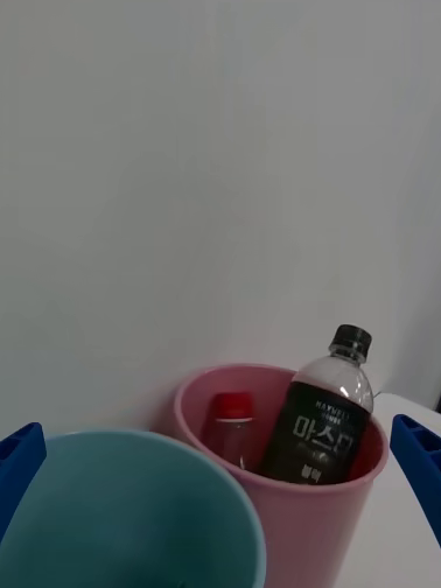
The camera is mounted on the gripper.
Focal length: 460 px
camera to the red-capped bottle at (230, 427) distance pls
Answer in millimeters. Roughly is fine.
Answer: 399
How far back from the lens is the surface at (357, 441) in millimeters? Roughly is fine.
Answer: 345
How far from the camera would you say the surface at (317, 53) is in millimeters? Roughly is fine.
Answer: 387
